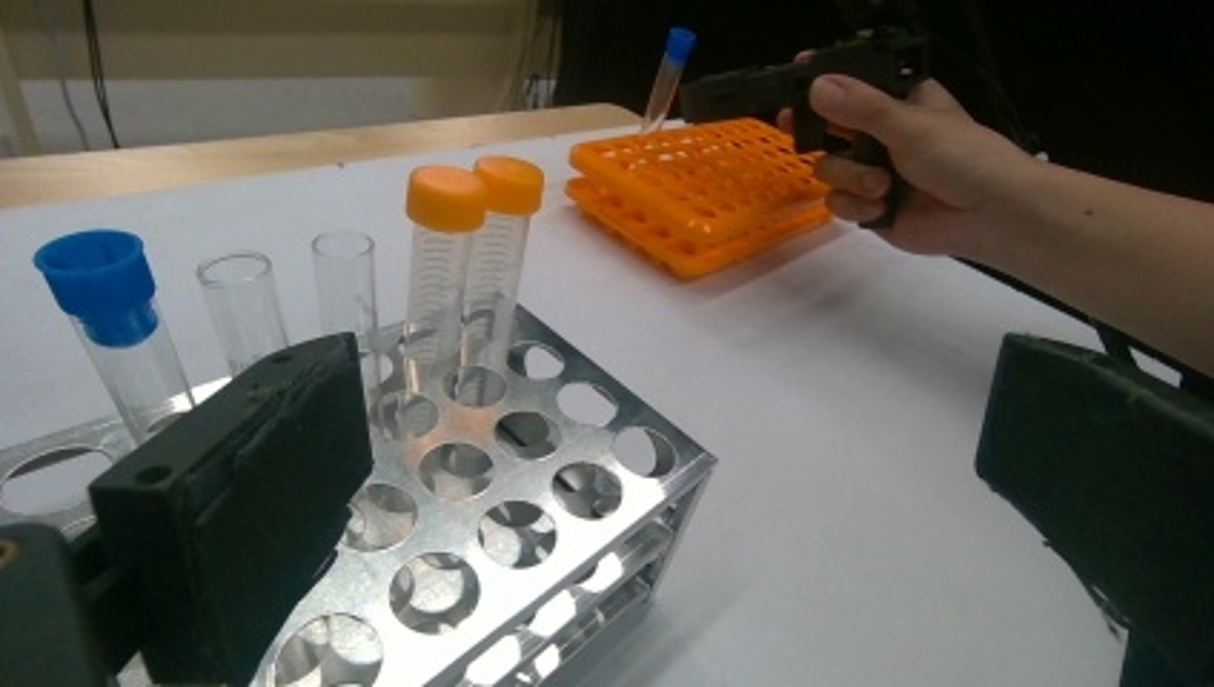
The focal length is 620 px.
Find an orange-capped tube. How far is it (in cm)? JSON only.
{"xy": [448, 193], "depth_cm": 15.9}
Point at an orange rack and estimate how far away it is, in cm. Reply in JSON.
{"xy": [702, 193], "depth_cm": 41.8}
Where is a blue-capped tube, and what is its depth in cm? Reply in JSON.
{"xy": [90, 264], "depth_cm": 11.9}
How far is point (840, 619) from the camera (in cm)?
23.7
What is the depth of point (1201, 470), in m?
0.064
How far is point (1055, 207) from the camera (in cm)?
32.5
